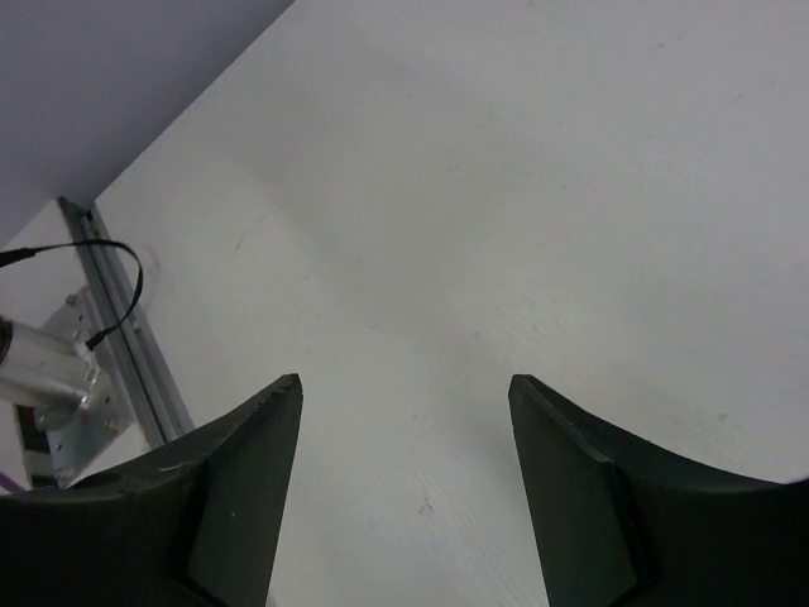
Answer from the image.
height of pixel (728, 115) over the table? Approx. 0.0 centimetres.
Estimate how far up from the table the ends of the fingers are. Approx. 16.0 centimetres.
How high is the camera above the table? Approx. 29.1 centimetres.
